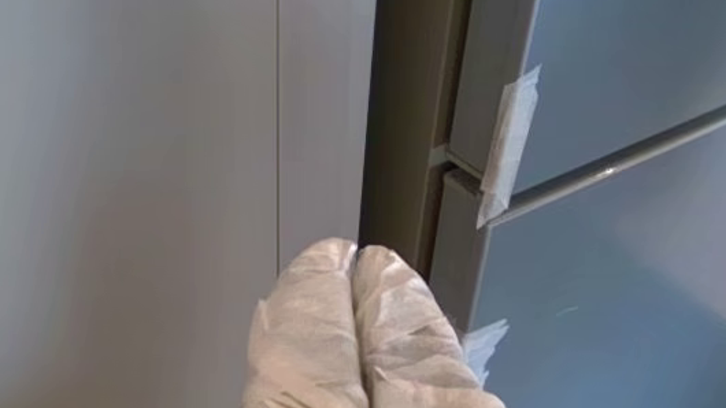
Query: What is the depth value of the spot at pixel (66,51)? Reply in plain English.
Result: 0.424 metres.
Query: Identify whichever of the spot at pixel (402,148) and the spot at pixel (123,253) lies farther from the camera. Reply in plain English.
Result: The spot at pixel (402,148), by depth.
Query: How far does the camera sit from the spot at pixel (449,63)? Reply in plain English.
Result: Roughly 0.557 metres.
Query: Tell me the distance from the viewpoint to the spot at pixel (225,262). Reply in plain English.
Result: Depth: 0.567 metres.
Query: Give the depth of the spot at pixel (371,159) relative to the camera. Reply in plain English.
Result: The spot at pixel (371,159) sits about 0.630 metres away.
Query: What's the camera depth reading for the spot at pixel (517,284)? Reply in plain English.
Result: The spot at pixel (517,284) sits about 0.639 metres away.
